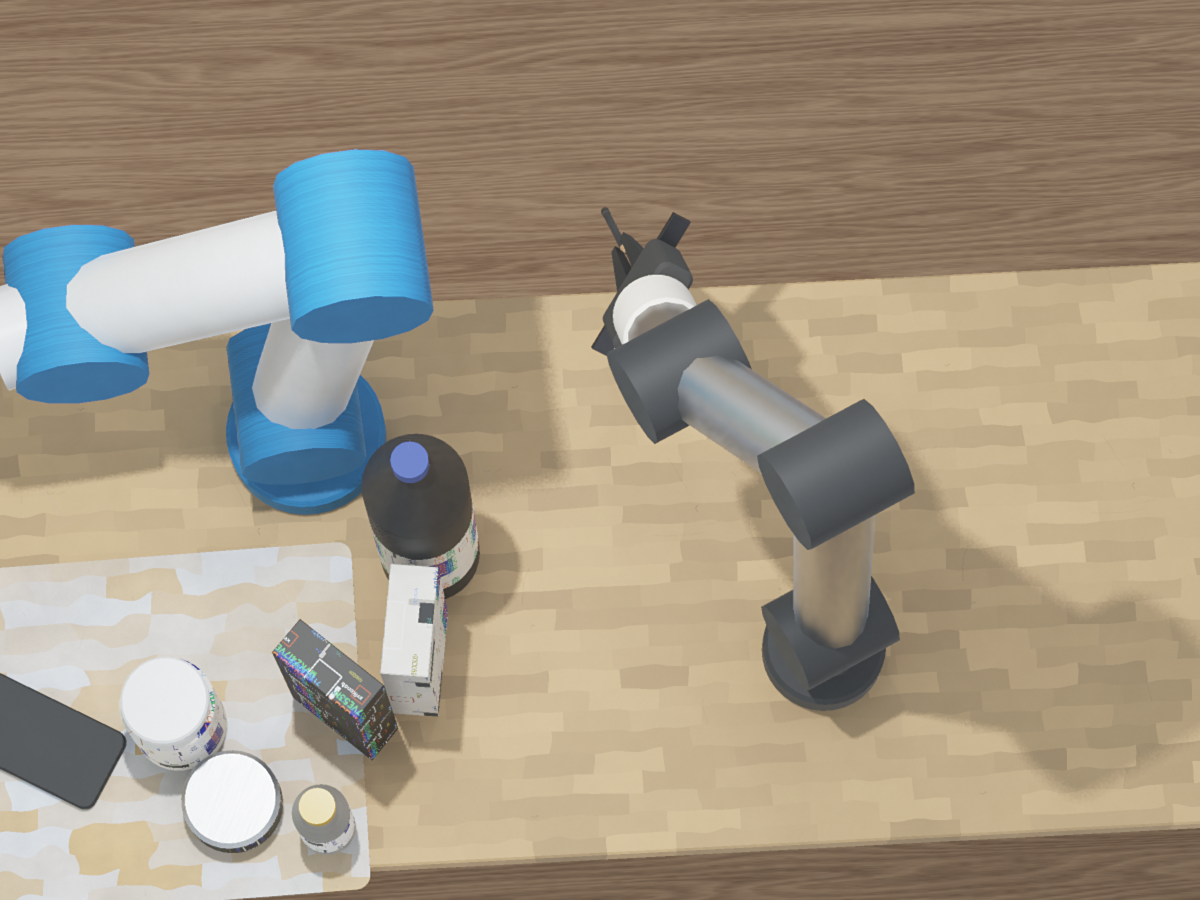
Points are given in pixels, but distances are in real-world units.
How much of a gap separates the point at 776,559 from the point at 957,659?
0.595 feet

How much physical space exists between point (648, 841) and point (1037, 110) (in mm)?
1365

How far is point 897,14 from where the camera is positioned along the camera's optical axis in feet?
13.130

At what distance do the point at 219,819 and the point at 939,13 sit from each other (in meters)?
1.567

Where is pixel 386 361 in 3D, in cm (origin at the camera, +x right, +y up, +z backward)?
(-19.2, 7.9, -303.8)

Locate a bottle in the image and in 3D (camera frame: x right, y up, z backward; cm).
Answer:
(323, 819), at (-23.0, -30.8, -281.5)

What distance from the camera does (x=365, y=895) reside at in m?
3.725

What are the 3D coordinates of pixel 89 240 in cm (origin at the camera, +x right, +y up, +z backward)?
(-40.8, 16.7, -270.2)

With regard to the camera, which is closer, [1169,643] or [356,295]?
[356,295]

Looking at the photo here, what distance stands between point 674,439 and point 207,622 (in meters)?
0.444

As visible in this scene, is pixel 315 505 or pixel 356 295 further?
pixel 315 505

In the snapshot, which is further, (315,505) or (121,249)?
(315,505)

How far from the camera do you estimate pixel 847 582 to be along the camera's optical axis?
2.661 meters

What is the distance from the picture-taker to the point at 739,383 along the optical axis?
8.388 feet

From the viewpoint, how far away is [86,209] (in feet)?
12.930

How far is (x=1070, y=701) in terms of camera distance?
295.2cm

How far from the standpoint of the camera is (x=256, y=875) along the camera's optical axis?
2913 millimetres

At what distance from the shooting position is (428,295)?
8.289ft
